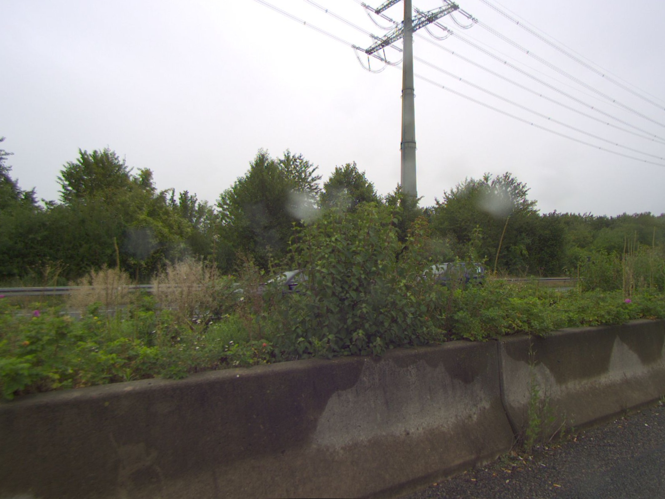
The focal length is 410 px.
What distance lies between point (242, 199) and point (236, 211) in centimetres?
82

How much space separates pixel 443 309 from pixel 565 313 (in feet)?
4.85

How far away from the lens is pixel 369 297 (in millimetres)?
2788

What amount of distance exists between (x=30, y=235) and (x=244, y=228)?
10954 millimetres

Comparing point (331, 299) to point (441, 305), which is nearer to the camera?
point (331, 299)

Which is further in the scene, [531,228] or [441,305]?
[531,228]

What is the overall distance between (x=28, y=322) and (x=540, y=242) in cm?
4165

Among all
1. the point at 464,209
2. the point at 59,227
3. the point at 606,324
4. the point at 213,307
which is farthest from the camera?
the point at 464,209

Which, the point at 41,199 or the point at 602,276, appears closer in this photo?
the point at 602,276

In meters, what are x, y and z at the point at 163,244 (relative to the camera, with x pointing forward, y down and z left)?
(21.87, -0.28, 9.13)

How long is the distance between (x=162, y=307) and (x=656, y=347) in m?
5.45

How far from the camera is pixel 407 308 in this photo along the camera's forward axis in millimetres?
3422

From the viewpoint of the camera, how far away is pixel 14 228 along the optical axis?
1820 cm

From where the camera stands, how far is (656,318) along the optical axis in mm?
4911

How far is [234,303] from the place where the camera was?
420 cm

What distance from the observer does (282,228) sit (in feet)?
84.9

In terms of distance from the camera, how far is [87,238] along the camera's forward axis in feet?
65.9

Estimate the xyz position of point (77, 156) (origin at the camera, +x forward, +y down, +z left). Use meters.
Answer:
(27.45, -6.06, 17.41)

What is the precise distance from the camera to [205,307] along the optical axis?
3.86 m

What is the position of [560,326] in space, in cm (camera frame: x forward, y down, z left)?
(397, 70, -216)

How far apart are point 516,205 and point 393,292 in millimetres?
36864

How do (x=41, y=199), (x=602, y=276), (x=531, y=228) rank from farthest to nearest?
(x=531, y=228) → (x=41, y=199) → (x=602, y=276)

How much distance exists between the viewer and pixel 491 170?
123 feet
